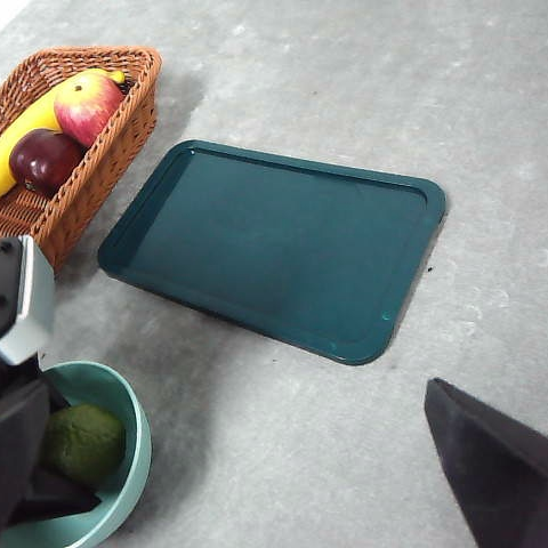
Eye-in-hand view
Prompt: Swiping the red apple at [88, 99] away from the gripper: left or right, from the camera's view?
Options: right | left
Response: left

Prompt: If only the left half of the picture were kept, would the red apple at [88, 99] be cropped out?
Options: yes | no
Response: no

